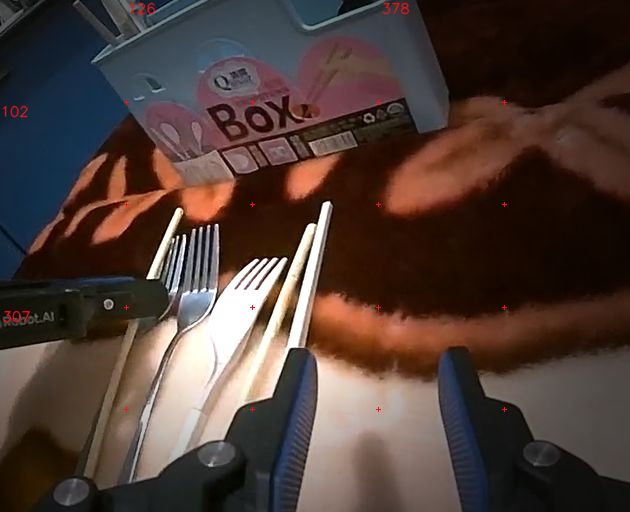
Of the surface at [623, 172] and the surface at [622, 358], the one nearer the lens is the surface at [622, 358].
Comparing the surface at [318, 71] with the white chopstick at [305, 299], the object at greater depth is the surface at [318, 71].
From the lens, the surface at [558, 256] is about 6.2 inches away.
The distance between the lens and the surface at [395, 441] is 5.7 inches.
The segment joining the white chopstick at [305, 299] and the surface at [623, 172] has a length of 5.4 inches.
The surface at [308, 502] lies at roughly 5.7 inches from the camera.
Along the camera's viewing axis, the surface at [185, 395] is 7.9 inches out.
